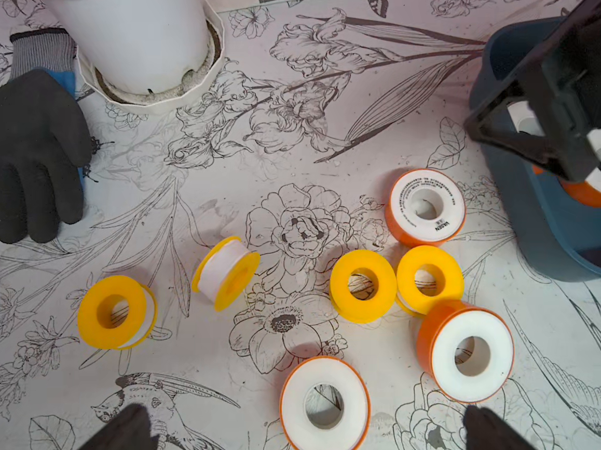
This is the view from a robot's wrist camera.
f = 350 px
Prompt: What's the straight-line gap from fingertip to the flat-lying sealing tape roll at <117, 289> (cm)?
Response: ~26.9 cm

Prompt: How far to the left or right of where the gripper is pointing is the printed roll at <425, 209> (cm)?
Response: 11.4 cm to the right

Prompt: Tell me how much farther the gripper must advance to line up with the printed roll at <425, 209>. Report lengths in cm.
Response: ~25.5 cm

